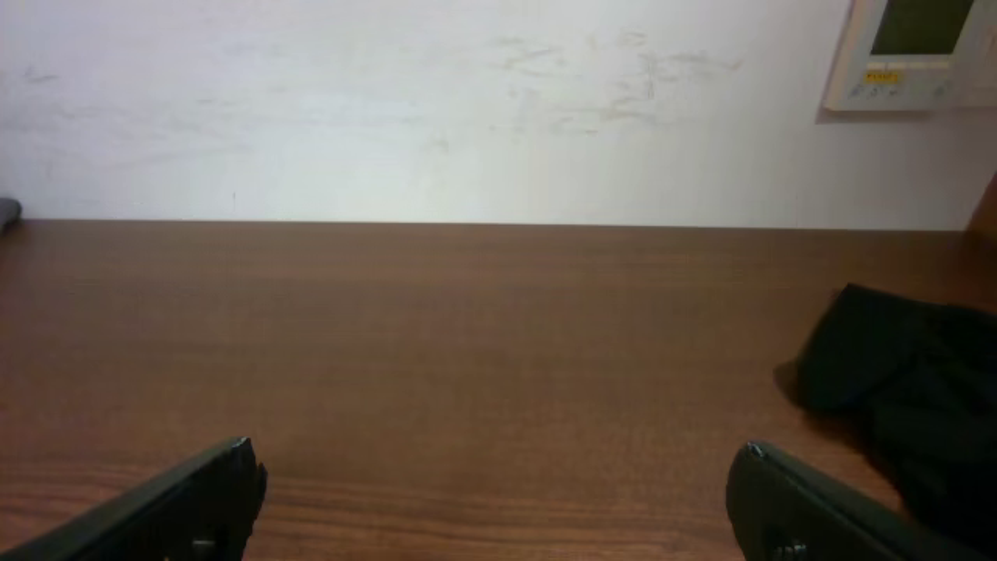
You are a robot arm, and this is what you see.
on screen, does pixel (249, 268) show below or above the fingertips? above
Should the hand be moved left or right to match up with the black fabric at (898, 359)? right
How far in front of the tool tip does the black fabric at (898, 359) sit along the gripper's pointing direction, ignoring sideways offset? 24.6 centimeters
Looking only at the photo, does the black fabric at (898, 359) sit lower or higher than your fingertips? higher
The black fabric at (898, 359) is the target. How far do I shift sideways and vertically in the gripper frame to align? right: 30.0 centimeters and down: 13.9 centimeters
